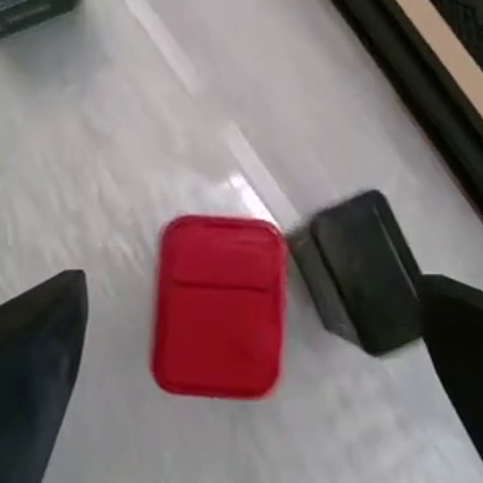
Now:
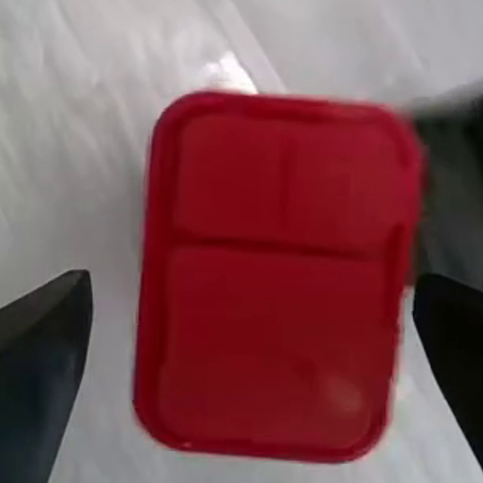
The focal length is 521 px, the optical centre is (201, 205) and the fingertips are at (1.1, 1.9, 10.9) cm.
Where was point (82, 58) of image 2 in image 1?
[119, 195]
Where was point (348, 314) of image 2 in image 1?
[257, 319]
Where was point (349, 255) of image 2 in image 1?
[256, 289]
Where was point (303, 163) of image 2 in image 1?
[231, 247]
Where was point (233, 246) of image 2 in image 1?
[200, 287]
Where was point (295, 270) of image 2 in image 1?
[230, 297]
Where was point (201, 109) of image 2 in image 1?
[184, 225]
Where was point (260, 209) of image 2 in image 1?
[212, 269]
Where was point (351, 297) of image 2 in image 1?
[258, 310]
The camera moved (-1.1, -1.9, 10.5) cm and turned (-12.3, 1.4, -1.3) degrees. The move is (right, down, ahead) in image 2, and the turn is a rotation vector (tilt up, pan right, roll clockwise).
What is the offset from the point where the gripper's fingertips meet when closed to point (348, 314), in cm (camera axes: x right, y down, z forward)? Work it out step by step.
Match in image 1: (257, 319)
Lens distortion: small
With the camera's turn undone = (257, 319) rotated by (12.3, -1.4, 1.3) degrees = (242, 206)
Parallax in y = 206 − 314 = -108 px
Pixels from centre = 206 − 205 = 1 px
Depth = (focal length × move down − pixels from centre × move ahead) ÷ parallax = (521 × (-1.9) − 1 × 10.5) ÷ (-108) = (-989.9 − 10.5) ÷ (-108) = -1000.4 ÷ (-108) = 9.3 cm
Right of the camera = (x − centre x) × depth ÷ focal length = (348 − 201) × 9.3 ÷ 521 = 2.6 cm
Down from the camera = (y − centre y) × depth ÷ focal length = (314 − 205) × 9.3 ÷ 521 = 1.9 cm
From the fingertips = (right, down, depth) − fingertips = (2.6, 1.9, 9.3) − (1.1, 1.9, 10.9) = (1.5, 0.0, -1.6) cm
If I closed now, would that point be between the fingertips? yes
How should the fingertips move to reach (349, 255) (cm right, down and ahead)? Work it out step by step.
Match in image 1: (256, 289)
Lens distortion: small
With the camera's turn undone = (256, 289) rotated by (12.3, -1.4, 1.3) degrees = (242, 177)
Parallax in x = 242 − 349 = -107 px
Pixels from centre = 242 − 201 = 41 px
Depth = (focal length × move right − pixels from centre × move ahead) ÷ parallax = (521 × (-1.1) − 41 × 10.5) ÷ (-107) = (-573.1 − 430.5) ÷ (-107) = -1003.6 ÷ (-107) = 9.4 cm
Right of the camera = (x − centre x) × depth ÷ focal length = (349 − 201) × 9.4 ÷ 521 = 2.7 cm
Down from the camera = (y − centre y) × depth ÷ focal length = (255 − 205) × 9.4 ÷ 521 = 0.9 cm
From the fingertips = (right, down, depth) − fingertips = (2.7, 0.9, 9.4) − (1.1, 1.9, 10.9) = (1.6, -1.0, -1.5) cm
If I closed now, would that point be between the fingertips? maybe
